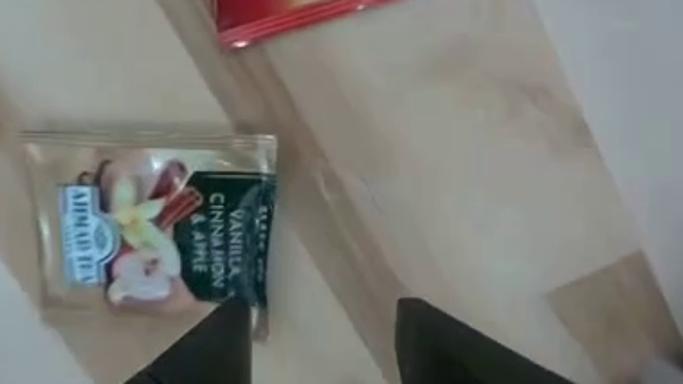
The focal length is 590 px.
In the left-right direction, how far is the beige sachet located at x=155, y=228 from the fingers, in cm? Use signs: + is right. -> -4.5
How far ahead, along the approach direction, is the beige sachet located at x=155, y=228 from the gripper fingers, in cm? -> 7.0
